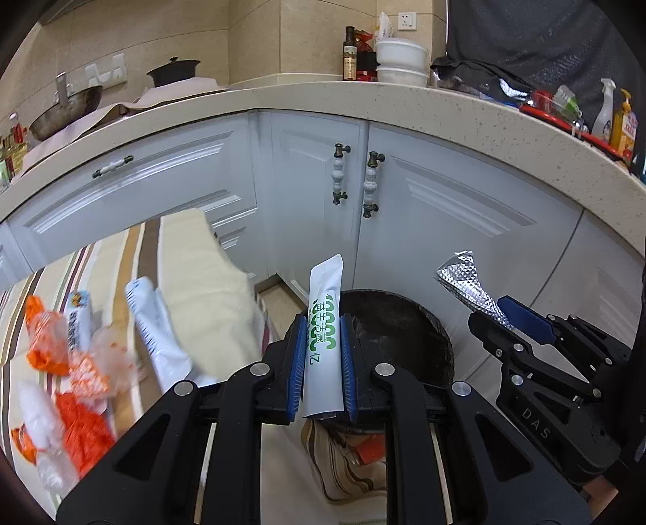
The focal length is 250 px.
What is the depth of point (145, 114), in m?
0.39
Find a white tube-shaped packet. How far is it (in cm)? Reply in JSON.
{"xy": [324, 381], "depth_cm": 9.4}
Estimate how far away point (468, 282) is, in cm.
15.4
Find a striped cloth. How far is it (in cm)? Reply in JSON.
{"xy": [221, 327], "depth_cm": 18.5}
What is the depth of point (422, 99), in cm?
24.0
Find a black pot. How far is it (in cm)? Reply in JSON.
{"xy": [178, 70], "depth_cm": 53.2}
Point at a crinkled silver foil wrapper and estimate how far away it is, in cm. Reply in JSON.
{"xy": [458, 274], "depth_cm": 15.8}
